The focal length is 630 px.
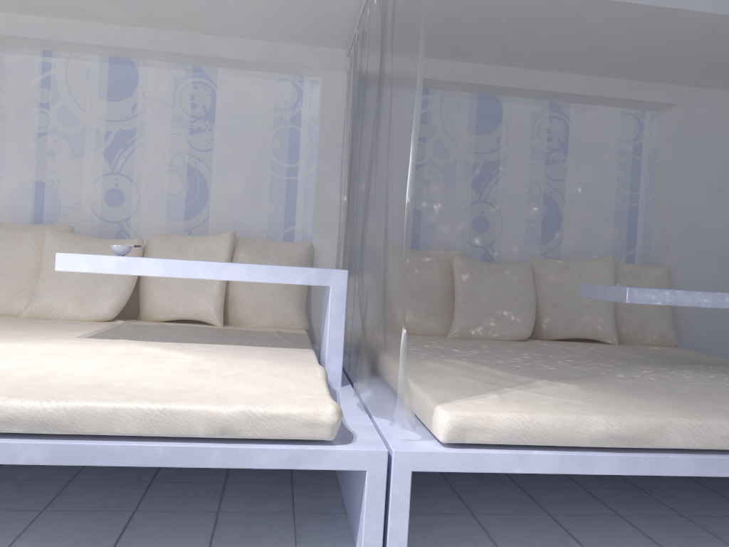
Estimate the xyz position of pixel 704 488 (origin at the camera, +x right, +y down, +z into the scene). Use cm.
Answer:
(130, 82, 242)

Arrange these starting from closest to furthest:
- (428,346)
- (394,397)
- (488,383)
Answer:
(394,397)
(488,383)
(428,346)

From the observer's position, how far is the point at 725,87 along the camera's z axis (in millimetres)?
3879

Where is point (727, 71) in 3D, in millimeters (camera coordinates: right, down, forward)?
(2067, -1150, 3597)

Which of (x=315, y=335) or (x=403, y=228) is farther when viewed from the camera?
(x=315, y=335)

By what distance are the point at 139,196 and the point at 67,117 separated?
591mm

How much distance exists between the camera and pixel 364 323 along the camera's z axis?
2.16 m

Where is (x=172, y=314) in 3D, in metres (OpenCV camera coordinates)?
(-1.01, 0.22, 3.33)

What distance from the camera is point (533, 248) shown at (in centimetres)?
400

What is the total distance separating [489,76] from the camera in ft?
12.3

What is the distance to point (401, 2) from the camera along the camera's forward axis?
1866 mm

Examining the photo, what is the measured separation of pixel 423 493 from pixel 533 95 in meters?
2.66

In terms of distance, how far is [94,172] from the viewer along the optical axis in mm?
3642

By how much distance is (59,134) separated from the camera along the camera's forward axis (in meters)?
3.61

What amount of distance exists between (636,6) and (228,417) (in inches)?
99.2

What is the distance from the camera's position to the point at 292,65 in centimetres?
359

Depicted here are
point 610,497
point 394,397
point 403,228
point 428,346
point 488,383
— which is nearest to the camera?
point 403,228

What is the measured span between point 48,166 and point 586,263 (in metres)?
3.18

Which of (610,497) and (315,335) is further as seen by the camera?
(315,335)

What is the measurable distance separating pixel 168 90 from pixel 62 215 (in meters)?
0.94

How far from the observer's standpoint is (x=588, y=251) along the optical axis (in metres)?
4.05

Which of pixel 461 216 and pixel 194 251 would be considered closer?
pixel 194 251

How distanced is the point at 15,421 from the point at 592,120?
3.66m
